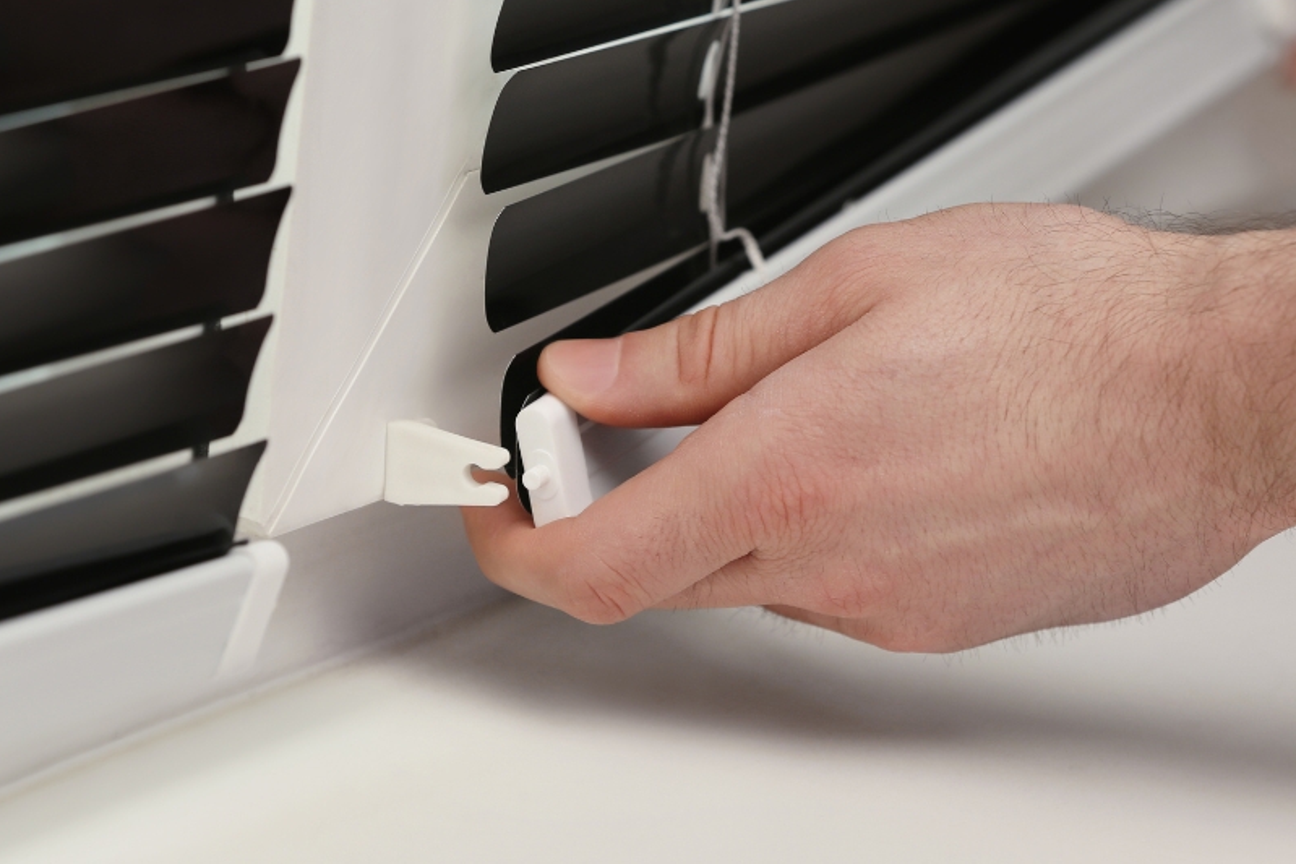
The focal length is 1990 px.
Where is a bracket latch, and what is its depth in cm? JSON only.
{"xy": [552, 459], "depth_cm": 35.7}
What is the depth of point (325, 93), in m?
0.322
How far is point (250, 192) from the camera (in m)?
0.323
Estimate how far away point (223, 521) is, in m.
0.347
